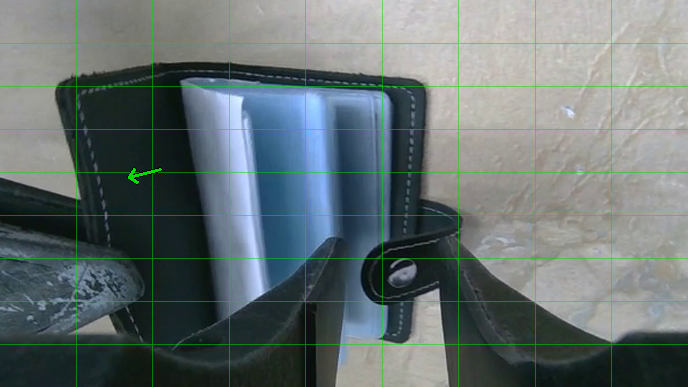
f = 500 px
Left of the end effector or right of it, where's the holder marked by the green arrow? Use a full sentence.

From the hand's current position, the holder marked by the green arrow is to the left.

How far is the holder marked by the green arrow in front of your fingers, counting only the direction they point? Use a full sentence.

The fingertips would draw level with the holder marked by the green arrow after a forward move of 9 mm.

